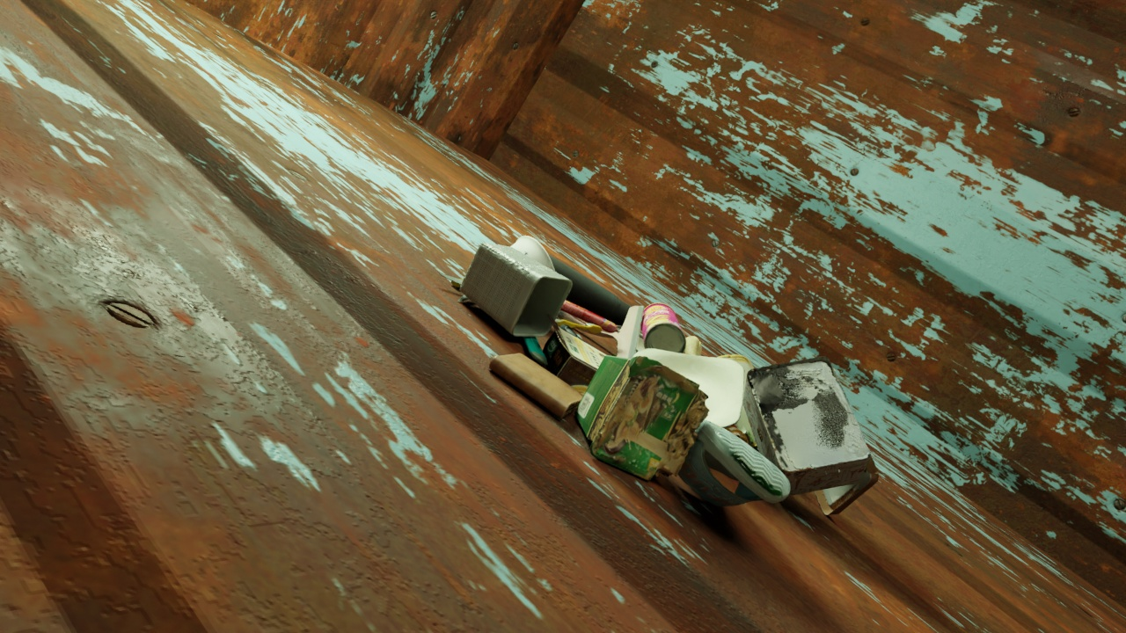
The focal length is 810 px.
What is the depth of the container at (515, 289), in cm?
109.1
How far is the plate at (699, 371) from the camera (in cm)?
112.1
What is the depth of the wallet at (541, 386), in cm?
93.0
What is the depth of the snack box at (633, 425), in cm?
89.2
